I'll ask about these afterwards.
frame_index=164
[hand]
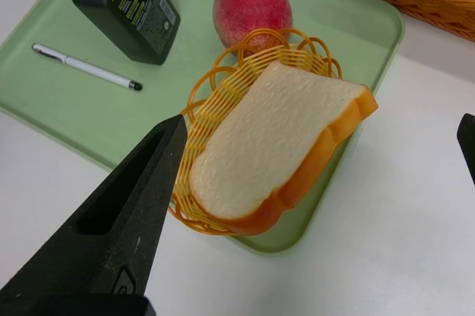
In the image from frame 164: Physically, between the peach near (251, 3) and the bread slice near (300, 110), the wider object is the bread slice.
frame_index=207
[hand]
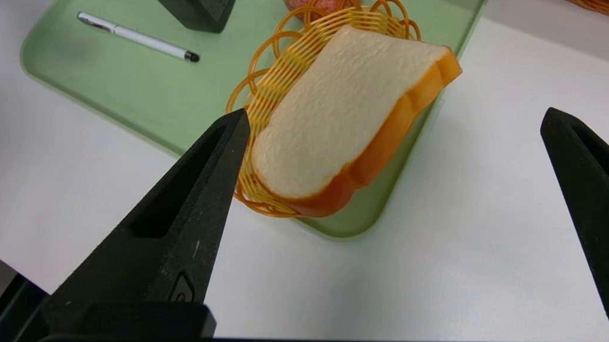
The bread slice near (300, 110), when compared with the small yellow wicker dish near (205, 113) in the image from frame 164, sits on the right.
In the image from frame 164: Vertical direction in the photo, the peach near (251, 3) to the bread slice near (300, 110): down.
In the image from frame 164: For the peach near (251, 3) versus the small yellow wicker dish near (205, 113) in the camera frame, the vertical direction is up.
